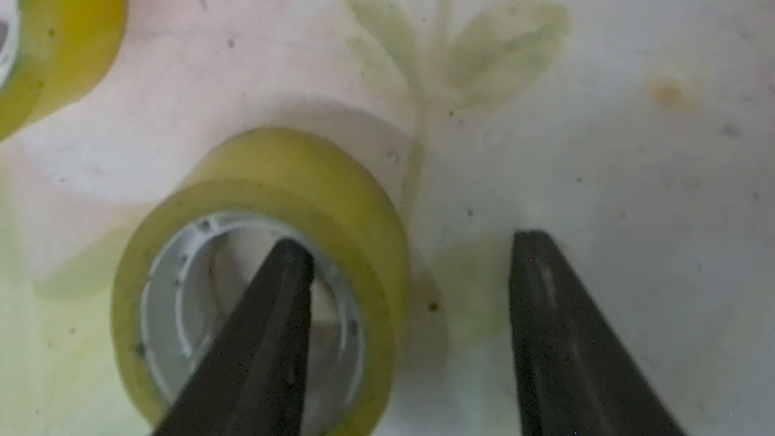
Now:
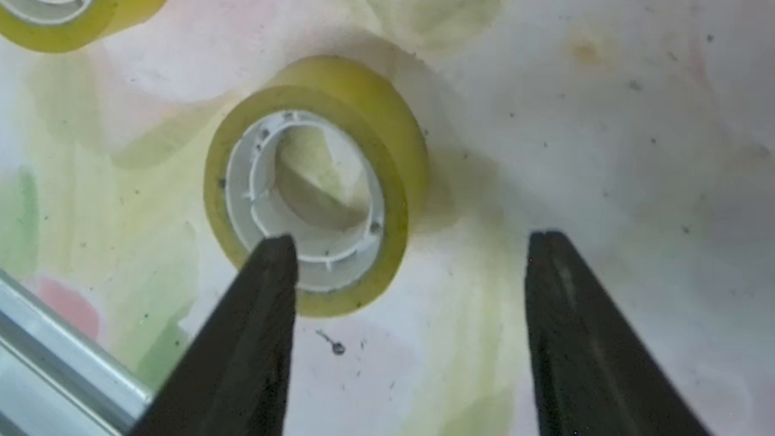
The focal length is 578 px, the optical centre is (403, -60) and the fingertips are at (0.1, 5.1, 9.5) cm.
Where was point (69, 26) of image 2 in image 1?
out of view
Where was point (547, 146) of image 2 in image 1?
[625, 215]
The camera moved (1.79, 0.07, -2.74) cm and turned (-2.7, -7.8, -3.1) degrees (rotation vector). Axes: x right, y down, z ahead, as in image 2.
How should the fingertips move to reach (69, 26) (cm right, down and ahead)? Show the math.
Match in image 1: out of view, so can't triangulate
Depth: about 12.7 cm
Right of the camera = (x - centre x) * depth / focal length = (69 - 403) * 12.7 / 578 = -7.3 cm
Down from the camera = (y - centre y) * depth / focal length = (26 - (-60)) * 12.7 / 578 = 1.9 cm
Offset = (right, down, depth) - fingertips = (-7.3, 1.9, 12.7) - (0.1, 5.1, 9.5) = (-7.4, -3.2, 3.2) cm
Between the fingers? no
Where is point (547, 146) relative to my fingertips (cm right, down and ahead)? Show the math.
Match in image 1: (625, 215)
Lens distortion: small
Without the rotation = (625, 215) rotated by (2.7, 7.8, 3.1) degrees = (699, 212)
Shift in x = 699 - 547 = 152 px
Pixels from centre = 699 - 403 = 296 px
Depth = (focal length * move right - pixels from centre * move ahead) / shift = (578 * 1.79 - 296 * (-2.74)) / 152 = (1034.62 - (-811.04)) / 152 = 1845.66 / 152 = 12.1 cm
Right of the camera: about 3.0 cm
Down from the camera: about 4.0 cm
Offset = (right, down, depth) - fingertips = (3.0, 4.0, 12.1) - (0.1, 5.1, 9.5) = (2.9, -1.1, 2.6) cm
Between the fingers? no
